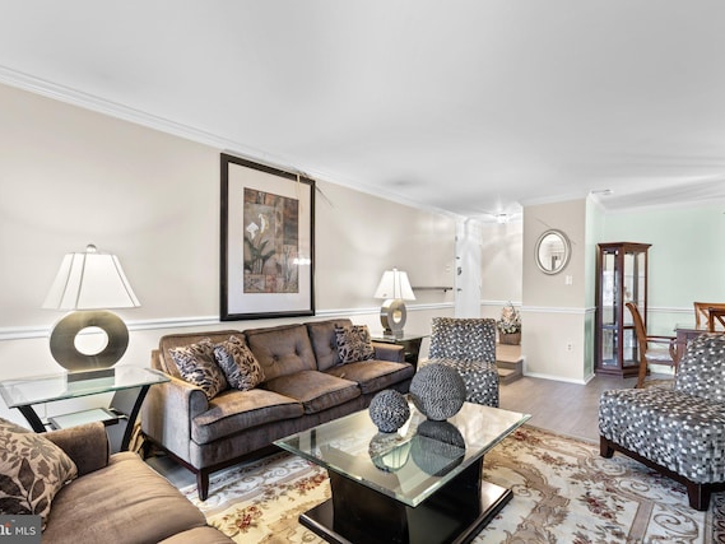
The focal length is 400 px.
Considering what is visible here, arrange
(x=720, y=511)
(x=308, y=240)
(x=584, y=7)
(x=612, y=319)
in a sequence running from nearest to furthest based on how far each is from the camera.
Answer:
1. (x=584, y=7)
2. (x=720, y=511)
3. (x=308, y=240)
4. (x=612, y=319)

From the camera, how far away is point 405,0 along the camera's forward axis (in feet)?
5.34

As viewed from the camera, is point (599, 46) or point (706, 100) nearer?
point (599, 46)

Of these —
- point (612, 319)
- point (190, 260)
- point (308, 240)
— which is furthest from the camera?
point (612, 319)

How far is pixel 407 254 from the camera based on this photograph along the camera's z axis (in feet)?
17.5

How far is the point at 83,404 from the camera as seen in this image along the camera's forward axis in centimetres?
255

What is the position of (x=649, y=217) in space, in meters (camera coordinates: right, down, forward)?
(4.20, -0.80, 5.85)

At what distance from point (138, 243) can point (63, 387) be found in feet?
3.50

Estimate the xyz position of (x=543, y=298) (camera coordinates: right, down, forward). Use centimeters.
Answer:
(242, 36, 535)

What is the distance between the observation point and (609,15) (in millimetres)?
1719

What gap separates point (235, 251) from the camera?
3.33 m

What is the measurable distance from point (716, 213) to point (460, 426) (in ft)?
18.1

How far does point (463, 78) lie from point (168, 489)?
2.43m

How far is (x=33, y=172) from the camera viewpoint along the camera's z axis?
2344 millimetres

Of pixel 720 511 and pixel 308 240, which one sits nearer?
pixel 720 511

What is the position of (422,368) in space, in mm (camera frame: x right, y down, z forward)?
(341, 552, 2271)

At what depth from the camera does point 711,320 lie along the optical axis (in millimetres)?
4022

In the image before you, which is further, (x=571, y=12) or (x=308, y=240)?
(x=308, y=240)

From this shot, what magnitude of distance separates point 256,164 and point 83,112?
51.0 inches

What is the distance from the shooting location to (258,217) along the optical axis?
3507 millimetres

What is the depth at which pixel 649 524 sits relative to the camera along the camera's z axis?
2.02 m

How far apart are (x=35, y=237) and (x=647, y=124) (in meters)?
4.10

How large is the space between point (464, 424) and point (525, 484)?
0.60m
